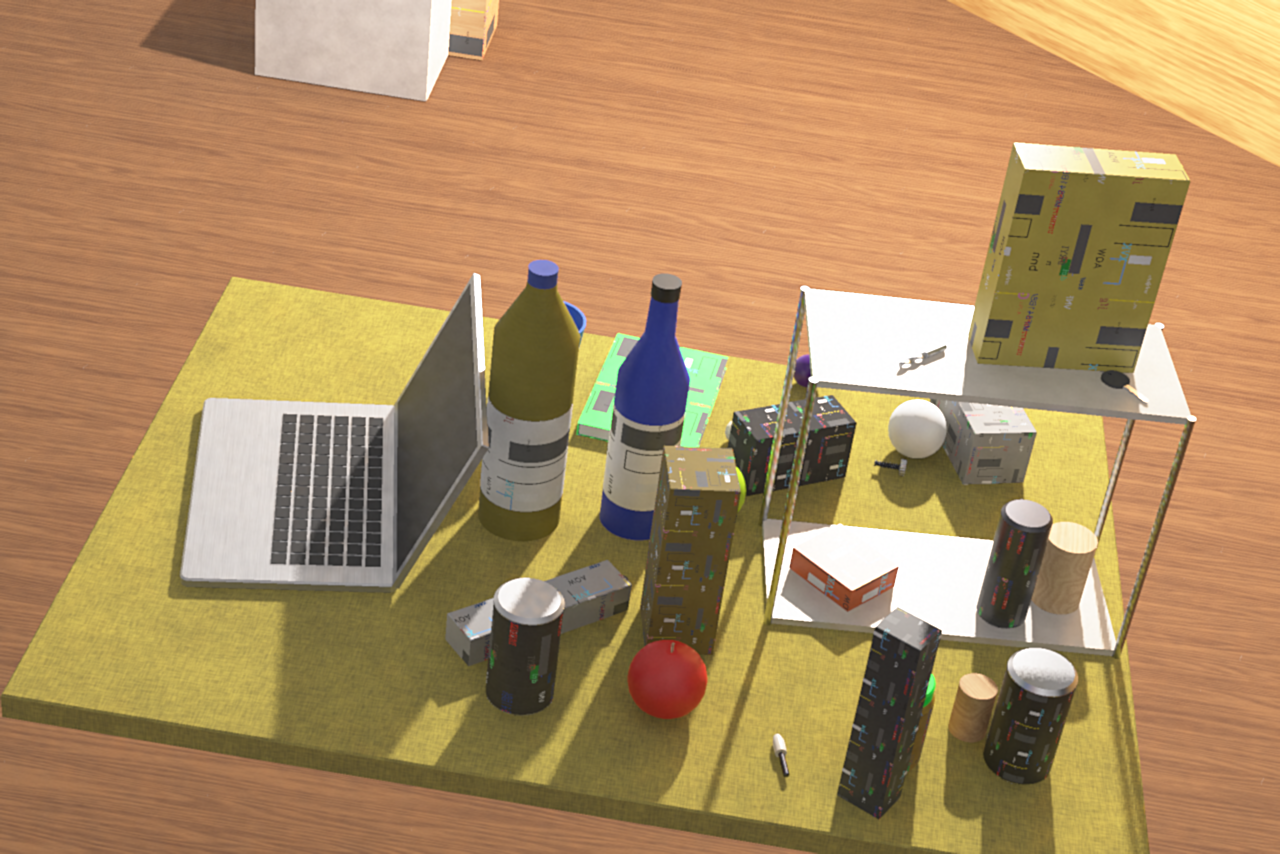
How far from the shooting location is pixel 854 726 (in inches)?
76.05

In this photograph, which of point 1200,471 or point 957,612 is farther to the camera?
point 1200,471

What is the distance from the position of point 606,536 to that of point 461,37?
261.1 cm

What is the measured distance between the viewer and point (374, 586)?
7.025ft

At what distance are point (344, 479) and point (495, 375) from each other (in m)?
0.239

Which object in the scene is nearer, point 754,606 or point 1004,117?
point 754,606

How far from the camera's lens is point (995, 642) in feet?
7.181

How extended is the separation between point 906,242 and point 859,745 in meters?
2.414

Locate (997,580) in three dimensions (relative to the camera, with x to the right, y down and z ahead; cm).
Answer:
(36.5, 15.7, 216.8)

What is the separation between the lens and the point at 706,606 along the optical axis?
2089 millimetres

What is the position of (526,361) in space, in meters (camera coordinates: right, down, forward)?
(-0.113, -0.065, 2.113)

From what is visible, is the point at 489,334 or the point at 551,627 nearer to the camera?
the point at 551,627

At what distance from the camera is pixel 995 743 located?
201.3 cm

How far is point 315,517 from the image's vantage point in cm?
221.6

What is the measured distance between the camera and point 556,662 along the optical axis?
2011 mm

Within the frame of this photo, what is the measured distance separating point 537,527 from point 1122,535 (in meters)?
1.562

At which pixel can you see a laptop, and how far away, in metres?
(338, 476), 2.279 metres

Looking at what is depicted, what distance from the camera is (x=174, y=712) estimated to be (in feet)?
6.483

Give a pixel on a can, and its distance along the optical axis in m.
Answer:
[524,646], 1.969 m
